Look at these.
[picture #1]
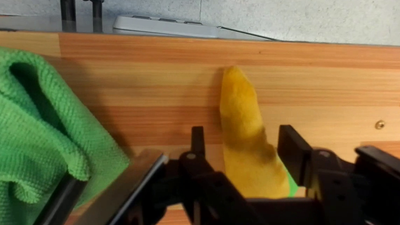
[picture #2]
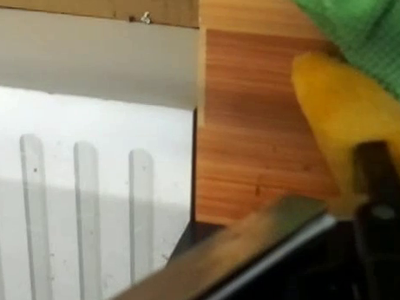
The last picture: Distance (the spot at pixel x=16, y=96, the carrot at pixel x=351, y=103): 4 in
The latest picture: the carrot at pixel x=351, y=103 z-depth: 6 in
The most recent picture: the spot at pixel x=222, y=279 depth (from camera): 4 in
